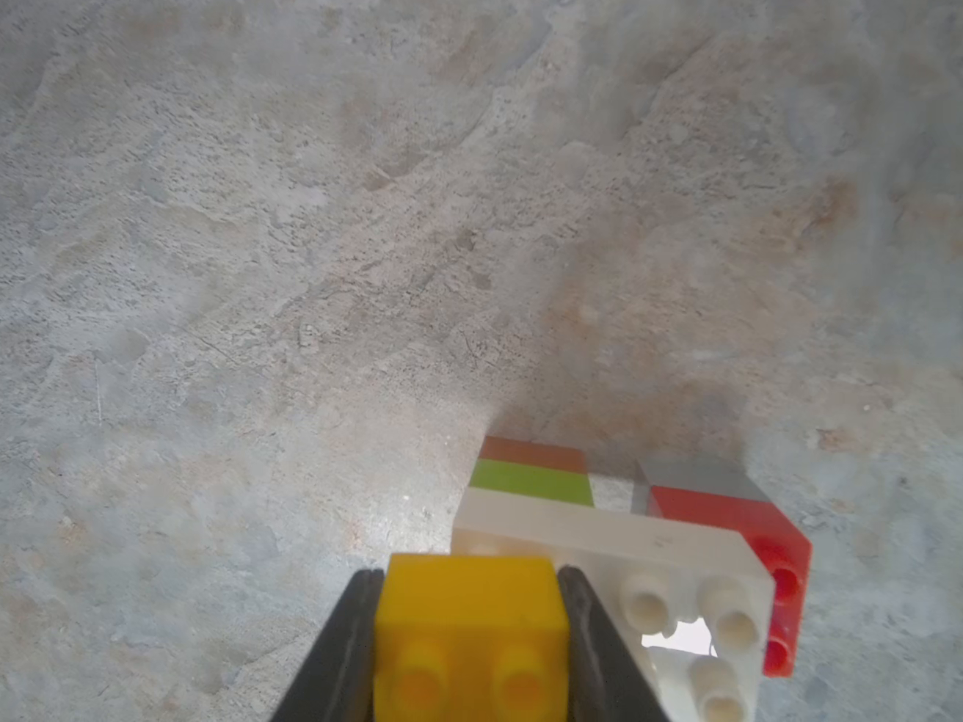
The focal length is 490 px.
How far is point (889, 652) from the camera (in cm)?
14.6
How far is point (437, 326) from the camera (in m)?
0.16
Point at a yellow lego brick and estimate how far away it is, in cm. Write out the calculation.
Location: (468, 622)
Edges: (375, 637), (567, 640)
Size in the image = √((567 − 375)² + (640 − 637)²) = 192 px
Real size ≈ 2.8 cm
Depth = focal length × real size ÷ size in the image = 490 × 2.8 ÷ 192 = 7.1 cm
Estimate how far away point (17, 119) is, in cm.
18.6
